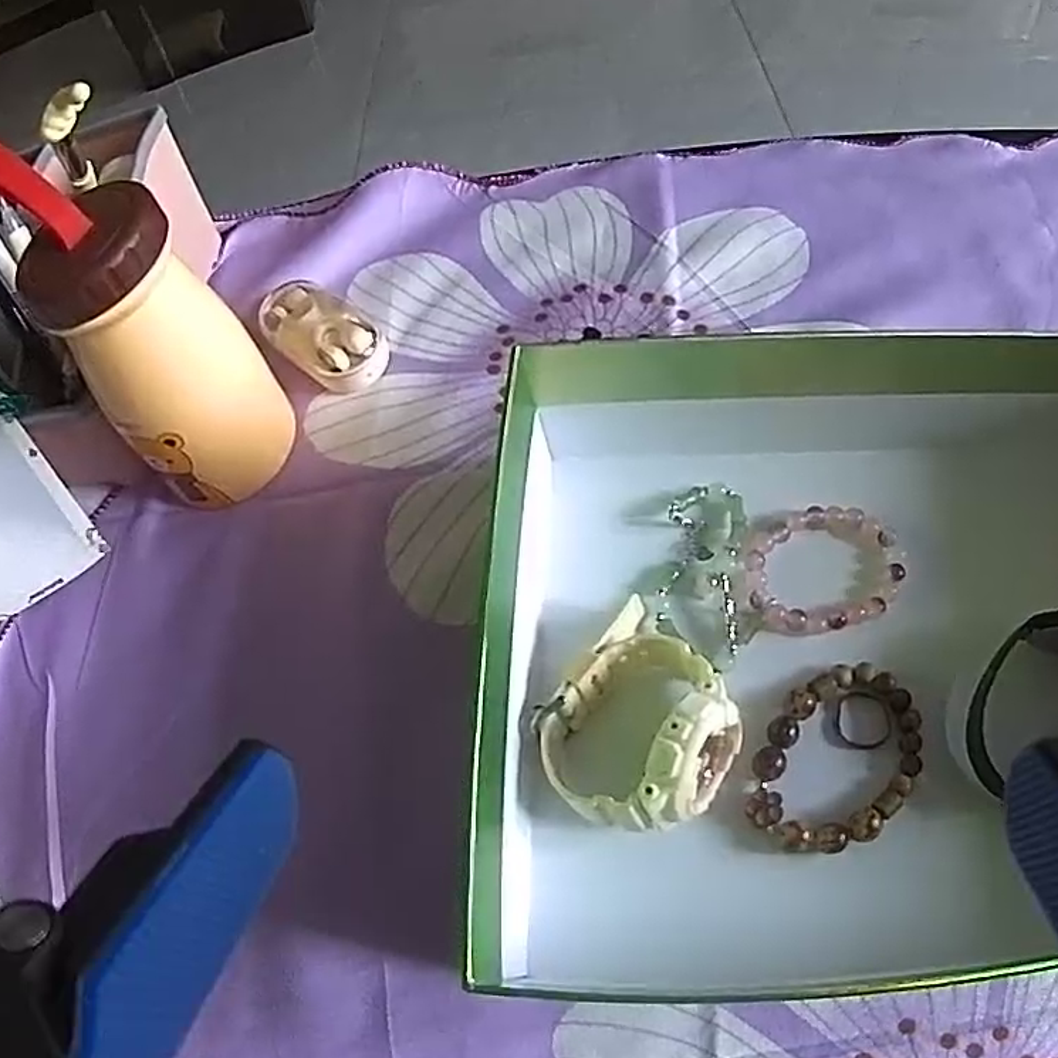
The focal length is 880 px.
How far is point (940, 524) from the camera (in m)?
0.32
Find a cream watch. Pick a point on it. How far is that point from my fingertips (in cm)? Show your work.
Where the fingertips would meet: at (645, 723), depth ≈ 13.1 cm
Cream watch: at (689, 751), depth ≈ 24.9 cm
Ahead = object depth − fingertip depth = 24.9 − 13.1 = 11.8 cm
Right of the fingertips ≈ 1.3 cm
Down from the fingertips ≈ 4.1 cm
Total distance = √(ahead² + right² + down²) = √(11.8² + 1.3² + 4.1²) = 12.6 cm
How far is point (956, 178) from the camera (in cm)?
42.7
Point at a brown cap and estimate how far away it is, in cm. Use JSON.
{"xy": [66, 290], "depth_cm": 24.4}
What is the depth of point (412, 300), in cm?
40.4
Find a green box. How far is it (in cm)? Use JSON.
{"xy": [982, 445], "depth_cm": 33.5}
